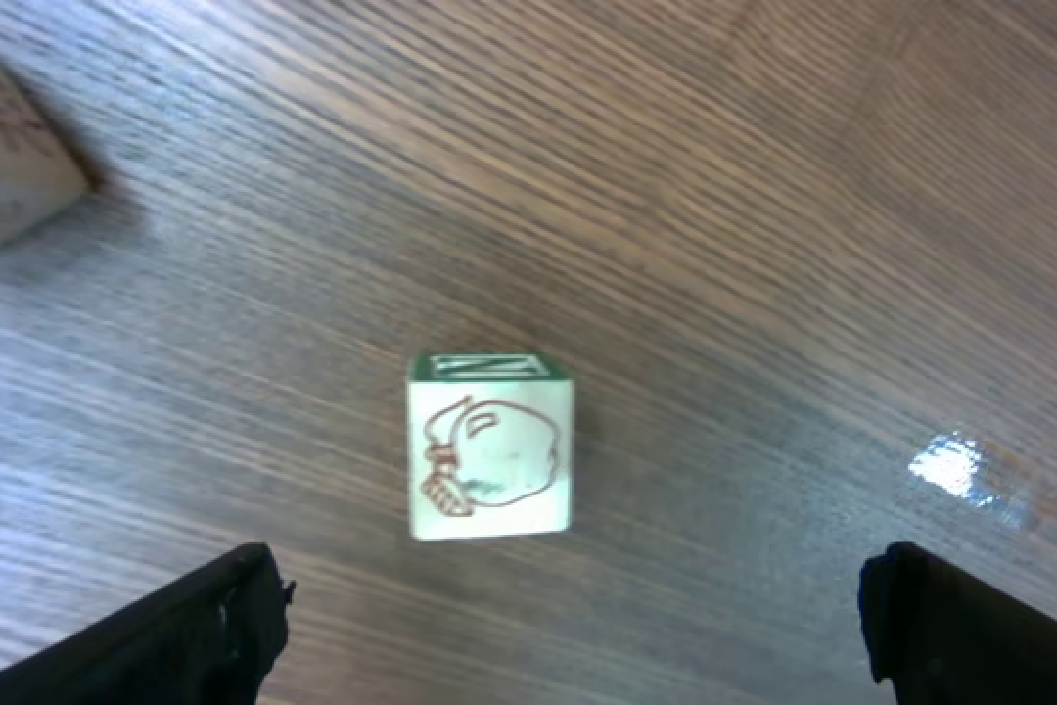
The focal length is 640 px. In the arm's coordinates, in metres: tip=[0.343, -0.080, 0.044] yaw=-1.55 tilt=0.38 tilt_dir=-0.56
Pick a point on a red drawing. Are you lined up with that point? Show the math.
Red drawing: pixel (492, 451)
Going straight down, the gripper lands at: (547, 511)
Gap right in the picture ≈ -0.010 m
Gap up in the picture ≈ 0.012 m
Picture right, in the arm's axes = (cos(yaw), sin(yaw)) = (cos(-1.55), sin(-1.55)) = (0.021, -1.000)
Picture up, in the arm's axes = (-sin(yaw), cos(yaw)) = (1.000, 0.021)
Move = gap right × picture right + gap up × picture up = -0.010 × (0.021, -1.000) + 0.012 × (1.000, 0.021) = (0.012, 0.010) m
Target = tip + move = (0.343, -0.080) + (0.012, 0.010) = (0.355, -0.070) m
Distance to move = √(0.012² + 0.010²) = 0.016 m
Lined up (within 0.02 m)? 0.016 < 0.02, so yes
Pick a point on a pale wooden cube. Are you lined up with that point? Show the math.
Pale wooden cube: pixel (488, 398)
Going straight down, the gripper lands at: (547, 511)
Gap right in the picture ≈ -0.011 m
Gap up in the picture ≈ 0.022 m
Picture right, in the arm's axes = (cos(yaw), sin(yaw)) = (cos(-1.55), sin(-1.55)) = (0.021, -1.000)
Picture up, in the arm's axes = (-sin(yaw), cos(yaw)) = (1.000, 0.021)
Move = gap right × picture right + gap up × picture up = -0.011 × (0.021, -1.000) + 0.022 × (1.000, 0.021) = (0.022, 0.011) m
Target = tip + move = (0.343, -0.080) + (0.022, 0.011) = (0.365, -0.069) m
Distance to move = √(0.022² + 0.011²) = 0.025 m
Lined up (within 0.02 m)? 0.025 ≥ 0.02, so no
